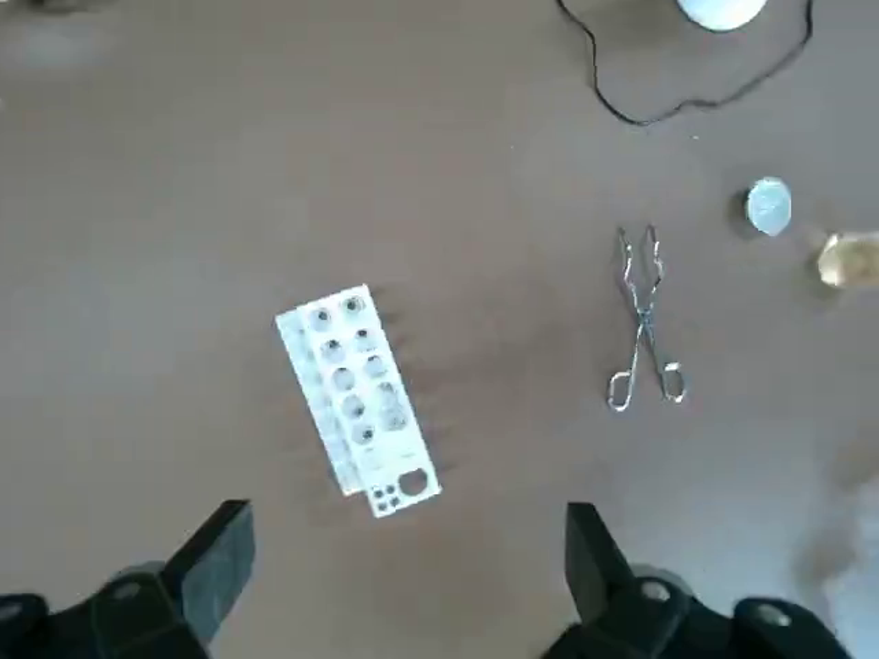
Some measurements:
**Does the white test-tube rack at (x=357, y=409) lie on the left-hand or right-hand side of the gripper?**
Left.

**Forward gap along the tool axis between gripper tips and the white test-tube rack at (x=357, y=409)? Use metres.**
0.354 metres.

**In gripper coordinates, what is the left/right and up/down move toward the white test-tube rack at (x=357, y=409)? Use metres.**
Left: 0.079 metres / down: 0.065 metres.

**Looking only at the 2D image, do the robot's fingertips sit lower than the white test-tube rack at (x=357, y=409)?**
Yes.

